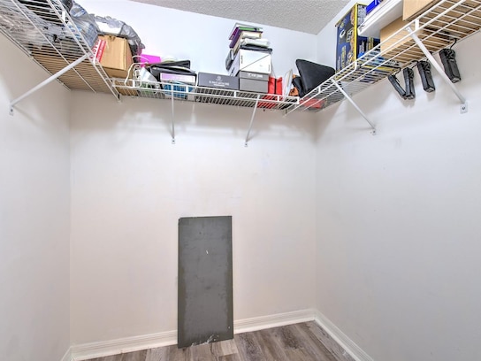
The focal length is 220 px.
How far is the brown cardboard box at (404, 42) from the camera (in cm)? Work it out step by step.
Opposite edges: (385, 27), (453, 42)
Physical span ≈ 33.4 cm
Span in the image = √((453 − 385)² + (42 − 27)²) = 70 px
Depth = focal length × physical span ÷ span in the image = 220 × 33.4 ÷ 70 = 105.0 cm
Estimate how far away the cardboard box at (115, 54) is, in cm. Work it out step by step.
Opposite edges: (115, 36), (115, 77)
Physical span ≈ 24.1 cm
Span in the image = 77 − 36 = 41 px
Depth = focal length × physical span ÷ span in the image = 220 × 24.1 ÷ 41 = 129.3 cm
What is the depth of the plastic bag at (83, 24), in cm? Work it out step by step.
Opposite edges: (73, 1), (96, 40)
Physical span ≈ 21.2 cm
Span in the image = √((96 − 73)² + (40 − 1)²) = 45 px
Depth = focal length × physical span ÷ span in the image = 220 × 21.2 ÷ 45 = 103.6 cm
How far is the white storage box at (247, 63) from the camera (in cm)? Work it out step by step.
Opposite edges: (228, 70), (271, 70)
Physical span ≈ 29.1 cm
Span in the image = 271 − 228 = 43 px
Depth = focal length × physical span ÷ span in the image = 220 × 29.1 ÷ 43 = 148.9 cm
